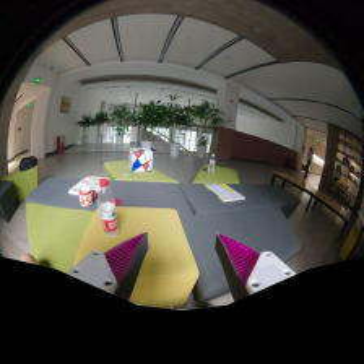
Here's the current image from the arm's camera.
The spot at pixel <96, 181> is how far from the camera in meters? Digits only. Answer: 1.01
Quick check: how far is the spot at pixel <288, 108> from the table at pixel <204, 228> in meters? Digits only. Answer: 7.23
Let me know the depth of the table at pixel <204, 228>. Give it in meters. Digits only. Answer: 0.69
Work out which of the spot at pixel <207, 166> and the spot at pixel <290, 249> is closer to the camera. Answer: spot at pixel <290, 249>
